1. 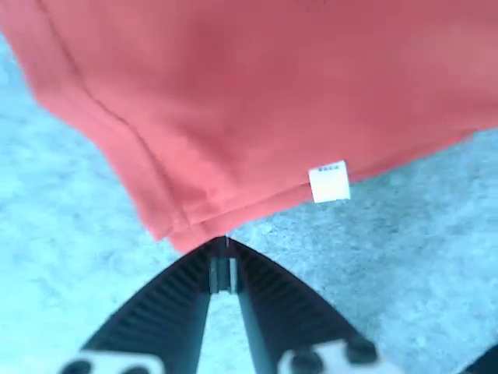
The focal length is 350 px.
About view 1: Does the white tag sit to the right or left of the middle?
Right
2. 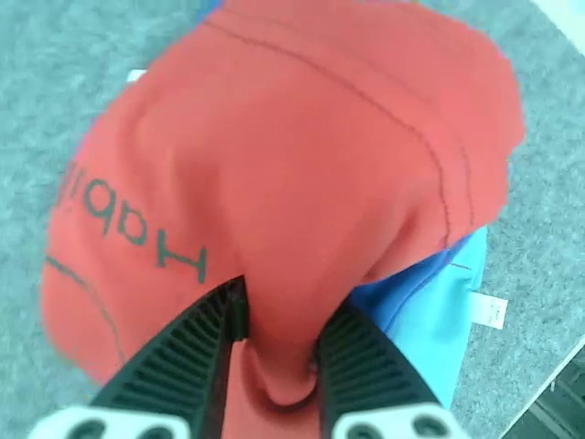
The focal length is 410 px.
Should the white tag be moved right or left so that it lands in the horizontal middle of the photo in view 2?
Left
